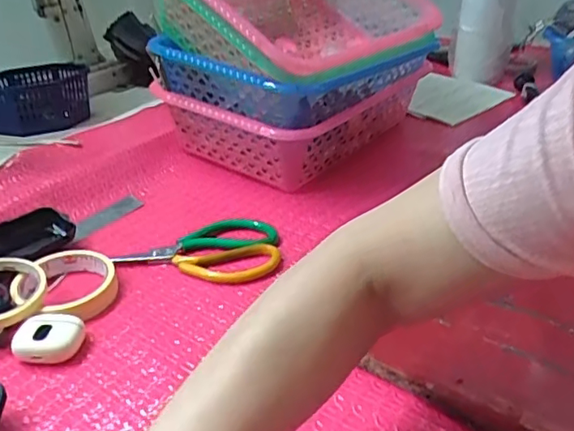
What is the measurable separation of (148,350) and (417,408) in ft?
0.71

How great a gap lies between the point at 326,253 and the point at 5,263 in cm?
35.3

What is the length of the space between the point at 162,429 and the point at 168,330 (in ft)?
0.71

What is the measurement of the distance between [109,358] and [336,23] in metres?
0.57

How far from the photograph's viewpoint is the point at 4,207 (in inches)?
24.81

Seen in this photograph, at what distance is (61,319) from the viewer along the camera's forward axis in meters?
0.47

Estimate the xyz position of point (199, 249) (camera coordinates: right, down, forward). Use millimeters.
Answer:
(-91, 35, 580)

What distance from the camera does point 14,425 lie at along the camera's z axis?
1.323ft

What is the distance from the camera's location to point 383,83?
703mm

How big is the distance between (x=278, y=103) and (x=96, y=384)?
328 mm

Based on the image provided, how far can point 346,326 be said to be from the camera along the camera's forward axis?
292 millimetres

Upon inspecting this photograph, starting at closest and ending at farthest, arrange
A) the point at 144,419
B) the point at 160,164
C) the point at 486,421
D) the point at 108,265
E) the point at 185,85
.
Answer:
the point at 486,421 → the point at 144,419 → the point at 108,265 → the point at 185,85 → the point at 160,164

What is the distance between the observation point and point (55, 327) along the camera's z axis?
18.14 inches

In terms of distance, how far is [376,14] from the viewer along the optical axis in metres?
0.80

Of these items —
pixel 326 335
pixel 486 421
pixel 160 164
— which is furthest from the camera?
pixel 160 164

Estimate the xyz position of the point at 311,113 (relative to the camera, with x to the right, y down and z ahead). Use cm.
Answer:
(2.7, -10.9, 60.5)

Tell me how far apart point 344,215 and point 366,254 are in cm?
34.8

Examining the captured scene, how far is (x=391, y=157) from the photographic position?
30.30 inches

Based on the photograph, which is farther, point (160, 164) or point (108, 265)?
point (160, 164)

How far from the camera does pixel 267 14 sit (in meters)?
0.77

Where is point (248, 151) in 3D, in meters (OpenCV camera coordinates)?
(-0.046, -0.077, 0.670)

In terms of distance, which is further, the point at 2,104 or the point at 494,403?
the point at 2,104
